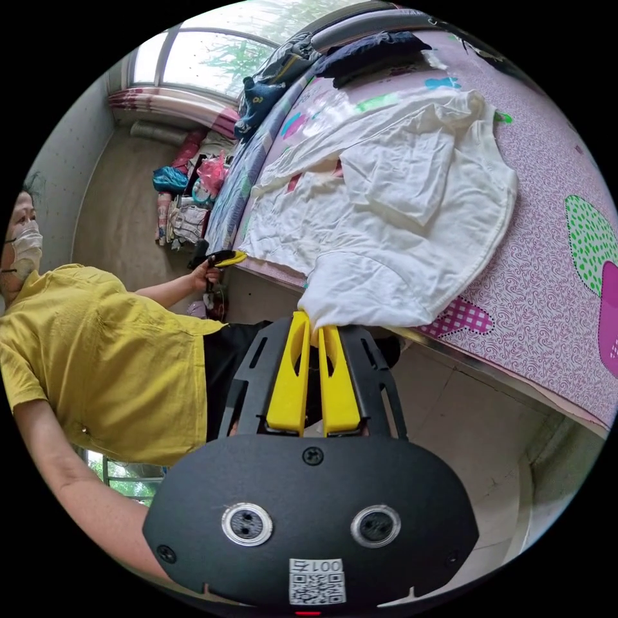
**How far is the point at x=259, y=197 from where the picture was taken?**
650 mm

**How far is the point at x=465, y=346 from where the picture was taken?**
175 mm

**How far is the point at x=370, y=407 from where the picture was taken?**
63 mm

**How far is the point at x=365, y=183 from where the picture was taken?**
265 mm

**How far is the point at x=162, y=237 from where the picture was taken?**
1889 mm

